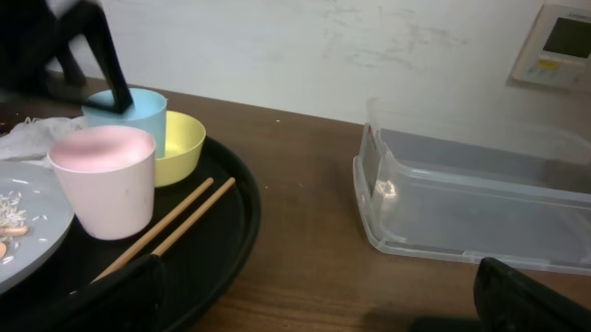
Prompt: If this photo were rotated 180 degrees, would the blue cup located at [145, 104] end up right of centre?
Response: yes

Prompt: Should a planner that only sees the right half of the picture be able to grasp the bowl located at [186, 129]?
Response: no

